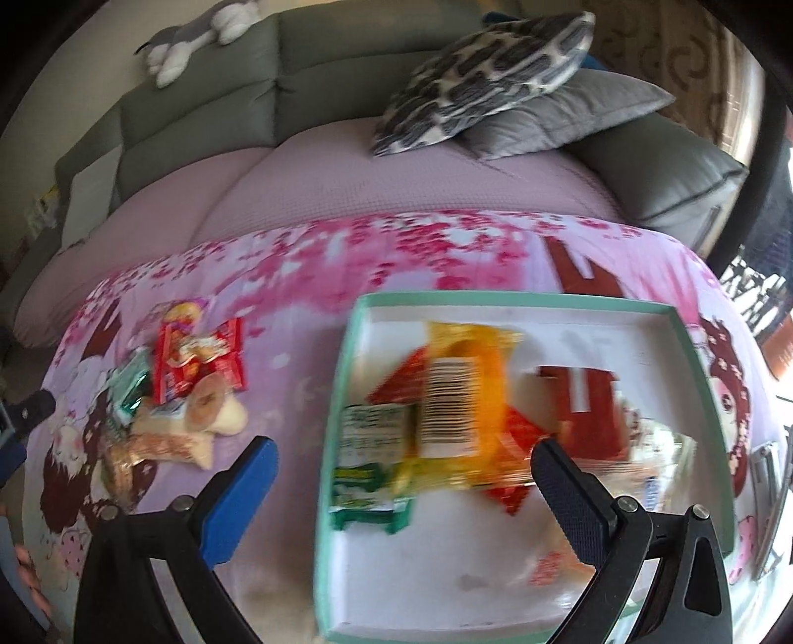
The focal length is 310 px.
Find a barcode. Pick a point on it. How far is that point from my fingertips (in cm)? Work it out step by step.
Where the fingertips would meet: at (404, 433), depth ≈ 12.9 cm
Barcode: at (447, 434), depth ≈ 12.8 cm
Ahead = object depth − fingertip depth = 12.8 − 12.9 = -0.1 cm
Right of the fingertips ≈ 1.9 cm
Down from the fingertips ≈ 0.0 cm
Distance = √(ahead² + right² + down²) = √((-0.1)² + 1.9² + 0.0²) = 1.9 cm
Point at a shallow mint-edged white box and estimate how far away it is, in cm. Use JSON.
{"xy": [450, 577], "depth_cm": 13.6}
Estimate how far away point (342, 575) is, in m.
0.140
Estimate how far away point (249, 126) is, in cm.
64.1
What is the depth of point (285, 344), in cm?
23.5
